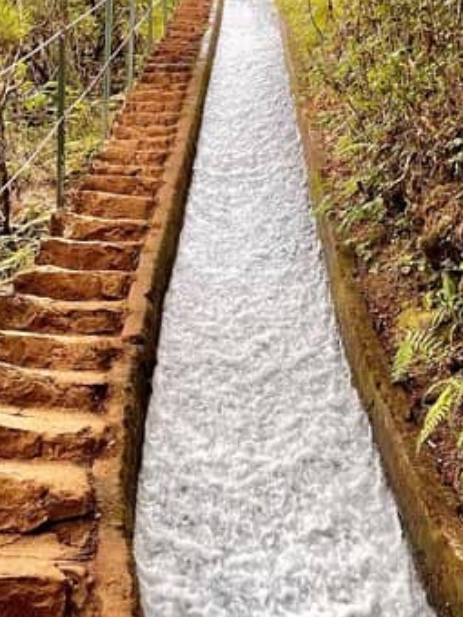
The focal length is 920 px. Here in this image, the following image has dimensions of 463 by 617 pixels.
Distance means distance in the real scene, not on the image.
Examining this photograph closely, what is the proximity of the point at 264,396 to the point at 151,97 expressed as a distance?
19.7 ft

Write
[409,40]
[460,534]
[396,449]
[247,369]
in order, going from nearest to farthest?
1. [460,534]
2. [396,449]
3. [247,369]
4. [409,40]

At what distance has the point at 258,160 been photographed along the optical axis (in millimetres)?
9701

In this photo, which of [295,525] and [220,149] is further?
[220,149]

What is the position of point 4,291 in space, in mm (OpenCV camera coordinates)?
(-1419, -89, 5929)

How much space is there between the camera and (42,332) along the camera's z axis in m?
5.19

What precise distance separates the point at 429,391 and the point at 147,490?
158cm

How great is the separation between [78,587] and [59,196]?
4.18m

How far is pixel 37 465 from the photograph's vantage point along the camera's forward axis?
12.6ft

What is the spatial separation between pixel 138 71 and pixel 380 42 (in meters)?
5.80

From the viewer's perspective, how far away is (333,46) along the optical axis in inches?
395

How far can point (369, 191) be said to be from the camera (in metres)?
7.22

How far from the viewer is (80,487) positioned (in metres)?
3.61

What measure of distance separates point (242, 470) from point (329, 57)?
22.3ft

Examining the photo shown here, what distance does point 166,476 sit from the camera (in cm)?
465

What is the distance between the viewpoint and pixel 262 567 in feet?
13.4

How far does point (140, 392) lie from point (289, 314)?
75.9 inches

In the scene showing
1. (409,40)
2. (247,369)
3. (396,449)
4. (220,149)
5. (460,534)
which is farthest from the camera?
(220,149)

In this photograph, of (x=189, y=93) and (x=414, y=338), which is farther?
(x=189, y=93)

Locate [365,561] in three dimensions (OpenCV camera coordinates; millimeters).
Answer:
(637, 1199, 4208)

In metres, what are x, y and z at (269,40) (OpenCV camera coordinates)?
(0.67, -4.42, 16.33)

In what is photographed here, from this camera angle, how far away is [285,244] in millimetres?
7735

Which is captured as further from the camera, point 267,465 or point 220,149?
point 220,149
